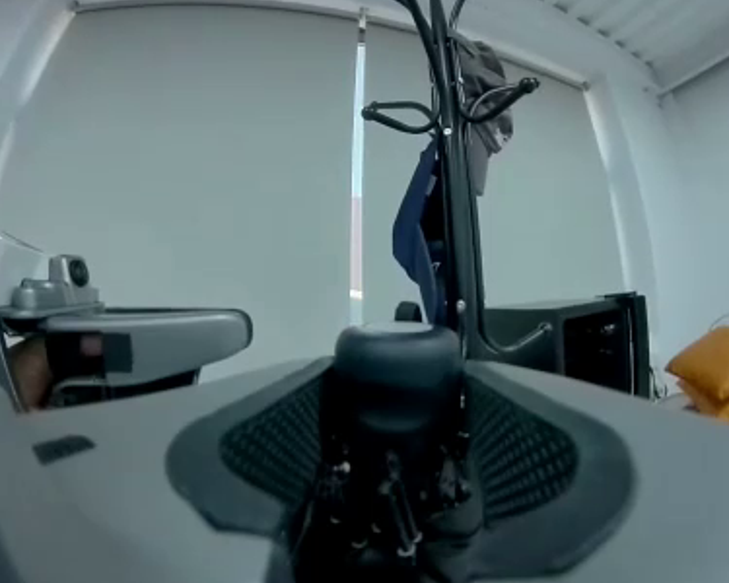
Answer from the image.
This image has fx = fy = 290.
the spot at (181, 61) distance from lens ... 100.1 centimeters
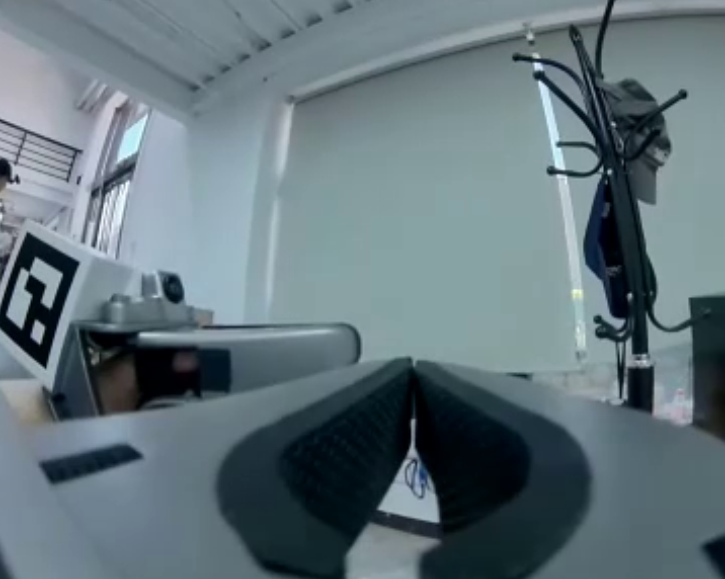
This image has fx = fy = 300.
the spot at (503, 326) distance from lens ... 130.6 centimeters
